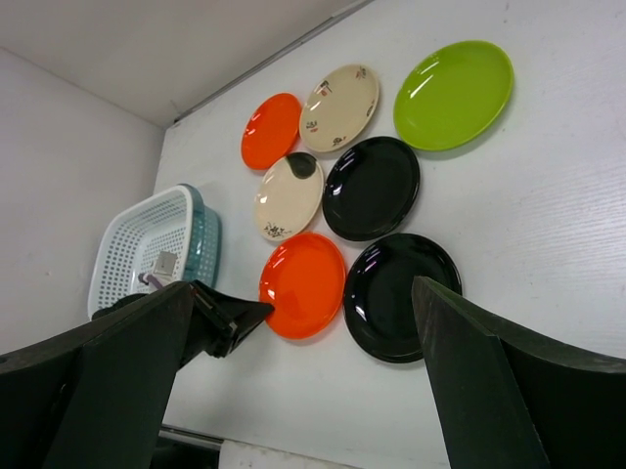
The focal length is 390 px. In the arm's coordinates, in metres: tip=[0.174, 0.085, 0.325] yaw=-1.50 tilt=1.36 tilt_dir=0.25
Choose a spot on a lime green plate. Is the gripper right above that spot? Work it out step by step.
Lime green plate: at (455, 93)
Going straight down, the gripper lands at: (514, 358)
Error right in the image ≈ 0.001 m
Error up in the image ≈ 0.319 m
Image right, in the arm's axes = (cos(yaw), sin(yaw)) = (cos(-1.50), sin(-1.50)) = (0.071, -0.997)
Image up, in the arm's axes = (-sin(yaw), cos(yaw)) = (0.997, 0.071)
Move = error right × image right + error up × image up = 0.001 × (0.071, -0.997) + 0.319 × (0.997, 0.071) = (0.318, 0.022) m
Target = tip + move = (0.174, 0.085) + (0.318, 0.022) = (0.492, 0.107) m
Distance to move = √(0.318² + 0.022²) = 0.319 m
Lined up (within 0.02 m)? 0.319 ≥ 0.02, so no
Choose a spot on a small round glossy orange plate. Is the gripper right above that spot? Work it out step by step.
Small round glossy orange plate: at (303, 277)
Going straight down, the gripper lands at: (514, 358)
Error right in the image ≈ -0.255 m
Error up in the image ≈ 0.133 m
Image right, in the arm's axes = (cos(yaw), sin(yaw)) = (cos(-1.50), sin(-1.50)) = (0.071, -0.997)
Image up, in the arm's axes = (-sin(yaw), cos(yaw)) = (0.997, 0.071)
Move = error right × image right + error up × image up = -0.255 × (0.071, -0.997) + 0.133 × (0.997, 0.071) = (0.114, 0.264) m
Target = tip + move = (0.174, 0.085) + (0.114, 0.264) = (0.288, 0.349) m
Distance to move = √(0.114² + 0.264²) = 0.288 m
Lined up (within 0.02 m)? 0.288 ≥ 0.02, so no
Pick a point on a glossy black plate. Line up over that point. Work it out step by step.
Glossy black plate: at (377, 293)
Going straight down, the gripper lands at: (514, 358)
Error right in the image ≈ -0.138 m
Error up in the image ≈ 0.088 m
Image right, in the arm's axes = (cos(yaw), sin(yaw)) = (cos(-1.50), sin(-1.50)) = (0.071, -0.997)
Image up, in the arm's axes = (-sin(yaw), cos(yaw)) = (0.997, 0.071)
Move = error right × image right + error up × image up = -0.138 × (0.071, -0.997) + 0.088 × (0.997, 0.071) = (0.078, 0.144) m
Target = tip + move = (0.174, 0.085) + (0.078, 0.144) = (0.252, 0.229) m
Distance to move = √(0.078² + 0.144²) = 0.164 m
Already lined up (within 0.02 m)? 0.164 ≥ 0.02, so no
